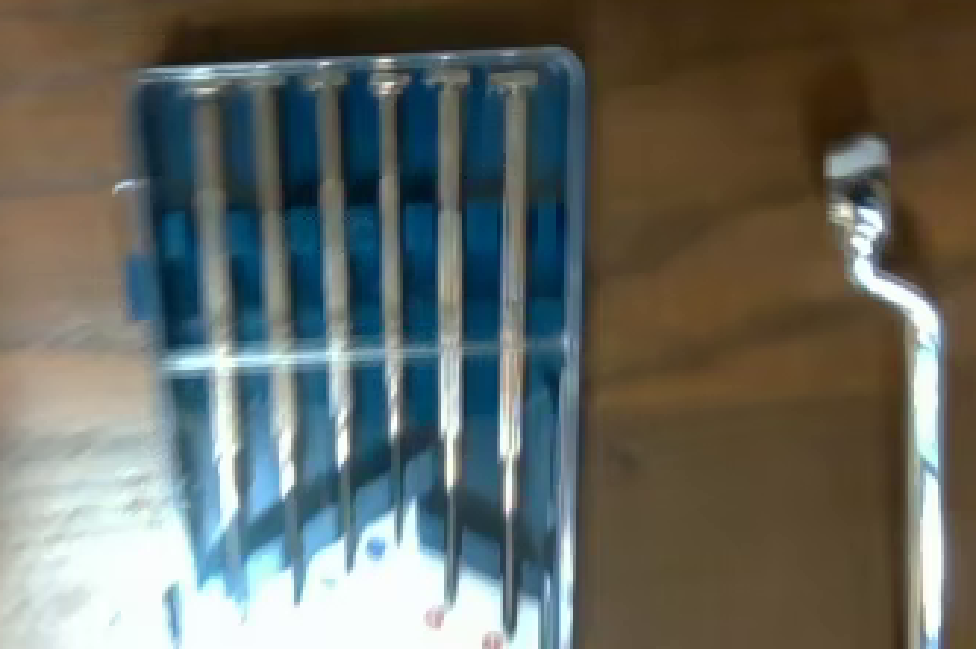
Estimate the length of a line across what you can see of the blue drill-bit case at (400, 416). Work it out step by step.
Real size: about 7.3 cm
Edge pixels: (169, 428), (577, 408)
Size in the image = sqrt((577 - 169)^2 + (428 - 408)^2) = 408 px
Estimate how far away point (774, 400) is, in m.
0.174
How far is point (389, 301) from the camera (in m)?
0.162
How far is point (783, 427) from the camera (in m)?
0.176
